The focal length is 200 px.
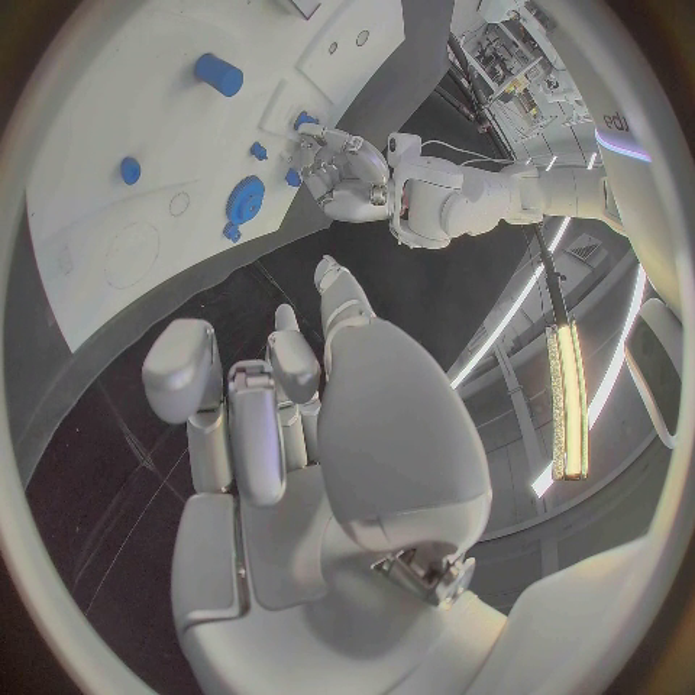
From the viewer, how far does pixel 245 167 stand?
18.0 cm

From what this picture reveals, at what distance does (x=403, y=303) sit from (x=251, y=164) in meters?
0.971

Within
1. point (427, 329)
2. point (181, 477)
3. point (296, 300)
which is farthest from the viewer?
point (427, 329)

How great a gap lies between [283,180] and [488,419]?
2.982 meters

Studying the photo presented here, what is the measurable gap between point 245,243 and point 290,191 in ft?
0.377

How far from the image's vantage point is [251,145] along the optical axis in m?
0.161

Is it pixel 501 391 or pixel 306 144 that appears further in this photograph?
pixel 501 391

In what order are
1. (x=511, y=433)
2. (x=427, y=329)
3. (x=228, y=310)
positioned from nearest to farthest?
(x=228, y=310) → (x=427, y=329) → (x=511, y=433)

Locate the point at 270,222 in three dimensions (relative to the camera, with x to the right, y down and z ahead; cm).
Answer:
(-14.0, -19.6, 33.9)

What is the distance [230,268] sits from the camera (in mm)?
327

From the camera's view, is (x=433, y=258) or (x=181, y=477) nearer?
(x=181, y=477)

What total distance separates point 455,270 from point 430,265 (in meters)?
0.178

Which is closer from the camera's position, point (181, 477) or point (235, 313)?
point (181, 477)

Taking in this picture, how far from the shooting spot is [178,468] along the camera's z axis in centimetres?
46.2

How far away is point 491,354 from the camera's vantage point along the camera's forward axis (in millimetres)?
2306

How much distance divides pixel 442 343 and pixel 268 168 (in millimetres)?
1185

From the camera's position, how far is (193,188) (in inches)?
5.38

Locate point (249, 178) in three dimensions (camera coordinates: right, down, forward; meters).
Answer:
(-0.117, -0.172, 0.197)

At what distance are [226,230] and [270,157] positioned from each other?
0.332 feet

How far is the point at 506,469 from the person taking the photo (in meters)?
1.851

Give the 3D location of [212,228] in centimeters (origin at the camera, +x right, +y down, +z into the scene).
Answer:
(-16.9, -12.5, 20.4)

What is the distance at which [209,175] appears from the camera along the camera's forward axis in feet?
0.471

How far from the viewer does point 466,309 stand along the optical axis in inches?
42.55
